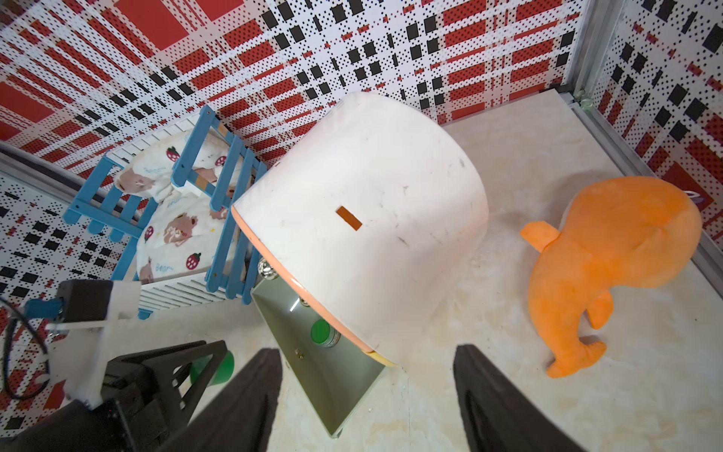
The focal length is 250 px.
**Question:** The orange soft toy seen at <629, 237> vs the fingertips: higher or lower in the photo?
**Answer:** The orange soft toy seen at <629, 237> is higher in the photo.

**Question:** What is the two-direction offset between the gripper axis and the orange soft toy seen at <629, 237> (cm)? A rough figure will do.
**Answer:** Go 27 cm to the right and 4 cm down.

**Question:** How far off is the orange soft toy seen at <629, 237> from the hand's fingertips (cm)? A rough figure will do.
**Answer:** Estimated at 31 cm.

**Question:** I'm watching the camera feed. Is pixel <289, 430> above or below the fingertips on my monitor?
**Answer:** In the photo, pixel <289, 430> is below the fingertips.

